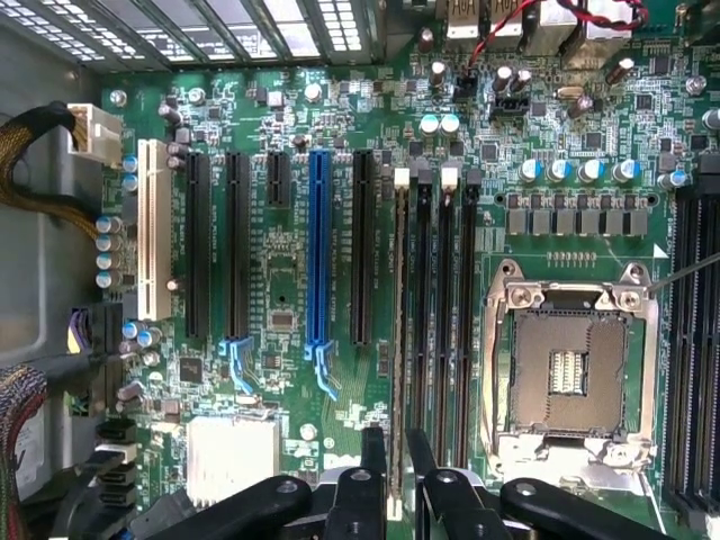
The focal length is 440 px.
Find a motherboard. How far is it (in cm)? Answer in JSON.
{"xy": [413, 241], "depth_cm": 21.0}
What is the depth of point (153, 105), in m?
0.22
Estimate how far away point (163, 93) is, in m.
0.22
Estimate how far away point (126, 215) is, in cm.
22.4
